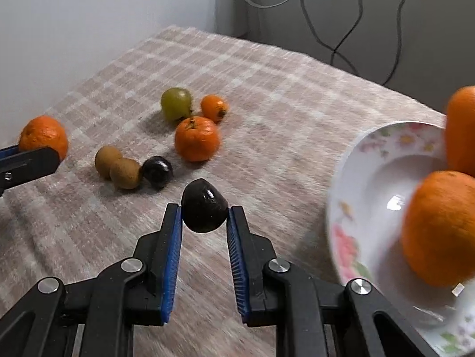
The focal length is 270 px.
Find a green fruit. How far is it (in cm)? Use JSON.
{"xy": [176, 103], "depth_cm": 25.5}
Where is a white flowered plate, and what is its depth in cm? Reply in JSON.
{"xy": [377, 175], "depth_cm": 16.9}
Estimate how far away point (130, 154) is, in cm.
24.8
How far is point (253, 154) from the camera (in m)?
0.226
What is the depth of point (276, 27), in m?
0.594
